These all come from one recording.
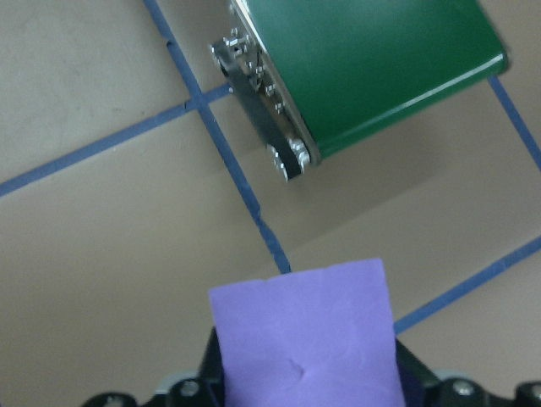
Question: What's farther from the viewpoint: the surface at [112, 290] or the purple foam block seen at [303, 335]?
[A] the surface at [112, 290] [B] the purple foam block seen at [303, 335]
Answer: A

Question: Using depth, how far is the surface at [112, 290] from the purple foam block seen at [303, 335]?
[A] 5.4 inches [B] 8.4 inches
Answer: B

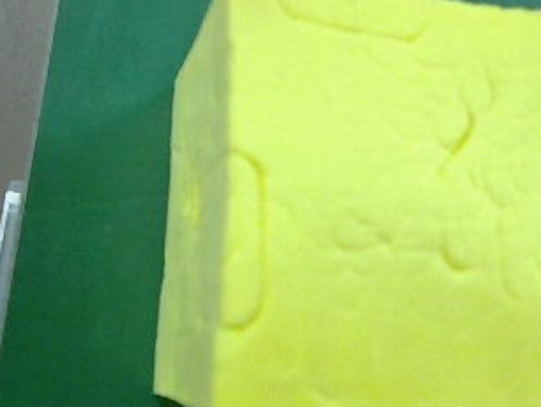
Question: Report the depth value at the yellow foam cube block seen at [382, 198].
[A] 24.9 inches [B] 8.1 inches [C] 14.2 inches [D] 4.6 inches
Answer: D

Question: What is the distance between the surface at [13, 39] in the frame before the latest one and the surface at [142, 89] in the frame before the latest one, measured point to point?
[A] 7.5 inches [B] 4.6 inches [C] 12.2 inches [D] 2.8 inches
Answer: B

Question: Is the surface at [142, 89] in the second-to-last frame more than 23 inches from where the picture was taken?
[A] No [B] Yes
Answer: A

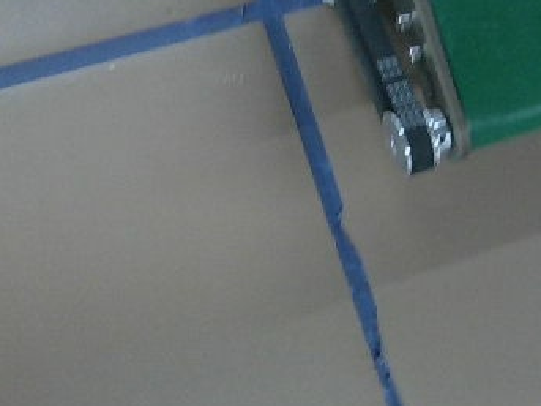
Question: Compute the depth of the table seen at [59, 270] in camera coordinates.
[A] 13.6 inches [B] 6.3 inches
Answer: A

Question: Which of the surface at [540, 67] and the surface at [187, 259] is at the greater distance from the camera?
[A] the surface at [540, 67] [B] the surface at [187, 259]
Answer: B

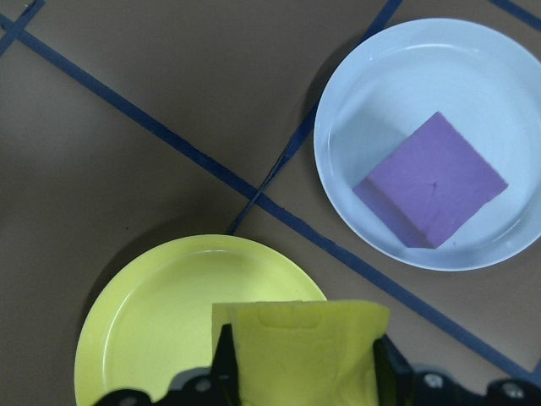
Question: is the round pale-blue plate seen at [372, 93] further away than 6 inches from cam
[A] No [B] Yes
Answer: B

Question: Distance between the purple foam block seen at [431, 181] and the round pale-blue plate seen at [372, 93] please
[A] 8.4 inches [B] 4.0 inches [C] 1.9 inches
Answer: B

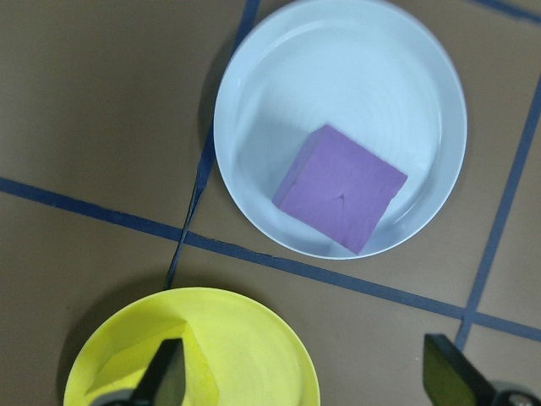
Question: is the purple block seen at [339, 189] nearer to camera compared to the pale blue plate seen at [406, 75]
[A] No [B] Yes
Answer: B

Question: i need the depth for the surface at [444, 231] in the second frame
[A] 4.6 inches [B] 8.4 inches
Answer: A

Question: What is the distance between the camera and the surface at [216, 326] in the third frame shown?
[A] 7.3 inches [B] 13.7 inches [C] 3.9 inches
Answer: B

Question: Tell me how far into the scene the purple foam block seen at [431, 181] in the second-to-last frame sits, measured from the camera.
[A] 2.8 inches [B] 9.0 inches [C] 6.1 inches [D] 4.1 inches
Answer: B

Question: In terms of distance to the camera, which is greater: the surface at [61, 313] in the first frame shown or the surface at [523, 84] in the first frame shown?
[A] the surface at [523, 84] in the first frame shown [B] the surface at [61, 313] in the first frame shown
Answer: A

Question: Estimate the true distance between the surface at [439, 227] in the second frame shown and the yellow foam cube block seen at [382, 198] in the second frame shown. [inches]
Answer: 0.4 inches

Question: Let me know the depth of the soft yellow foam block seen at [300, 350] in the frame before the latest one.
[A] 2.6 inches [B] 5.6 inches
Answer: B

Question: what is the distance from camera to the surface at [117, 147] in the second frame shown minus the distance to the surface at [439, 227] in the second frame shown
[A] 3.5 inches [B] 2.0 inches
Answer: B

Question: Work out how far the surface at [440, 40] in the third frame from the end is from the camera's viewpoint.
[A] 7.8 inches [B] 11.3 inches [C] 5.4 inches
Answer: B

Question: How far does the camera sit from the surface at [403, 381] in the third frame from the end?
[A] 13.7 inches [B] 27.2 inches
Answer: A

